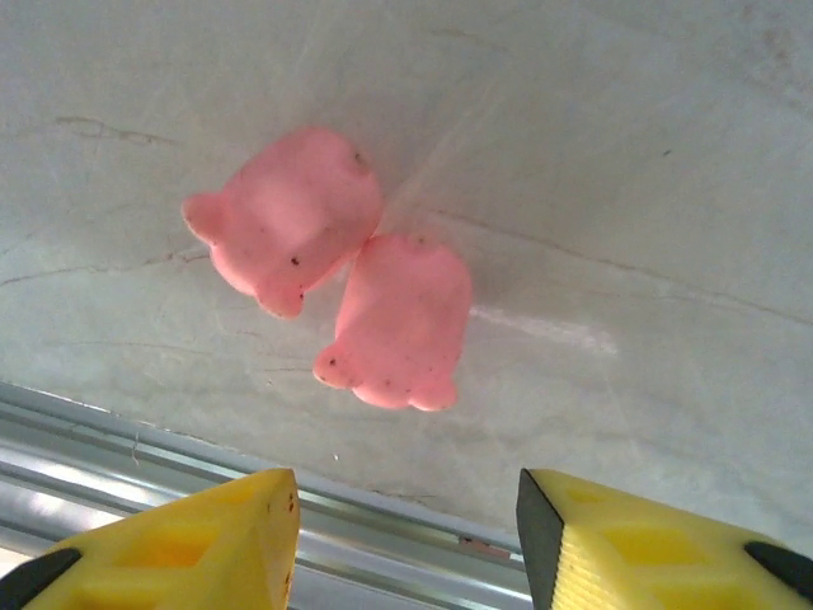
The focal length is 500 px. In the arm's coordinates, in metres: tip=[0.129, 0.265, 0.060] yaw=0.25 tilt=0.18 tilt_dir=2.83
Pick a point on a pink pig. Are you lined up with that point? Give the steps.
Pink pig: at (292, 216)
Where the gripper would land: (424, 419)
Error right in the image ~ -0.026 m
Error up in the image ~ 0.047 m
Image right, in the arm's axes = (cos(yaw), sin(yaw)) = (cos(0.25), sin(0.25)) = (0.969, 0.247)
Image up, in the arm's axes = (-sin(yaw), cos(yaw)) = (-0.247, 0.969)
Move = error right * image right + error up * image up = -0.026 * (0.969, 0.247) + 0.047 * (-0.247, 0.969) = (-0.037, 0.039) m
New position = tip + move = (0.129, 0.265) + (-0.037, 0.039) = (0.092, 0.304) m
Length of the move = sqrt((-0.037)**2 + 0.039**2) = 0.054 m
Lined up (within 0.02 m)? 0.054 >= 0.02, so no
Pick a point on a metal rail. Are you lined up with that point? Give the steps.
Metal rail: at (80, 467)
Where the gripper would land: (424, 419)
Error right in the image ~ -0.126 m
Error up in the image ~ -0.048 m
Image right, in the arm's axes = (cos(yaw), sin(yaw)) = (cos(0.25), sin(0.25)) = (0.969, 0.247)
Image up, in the arm's axes = (-sin(yaw), cos(yaw)) = (-0.247, 0.969)
Move = error right * image right + error up * image up = -0.126 * (0.969, 0.247) + (-0.048) * (-0.247, 0.969) = (-0.110, -0.078) m
New position = tip + move = (0.129, 0.265) + (-0.110, -0.078) = (0.019, 0.187) m
Length of the move = sqrt((-0.110)**2 + (-0.078)**2) = 0.135 m
Lined up (within 0.02 m)? 0.135 >= 0.02, so no
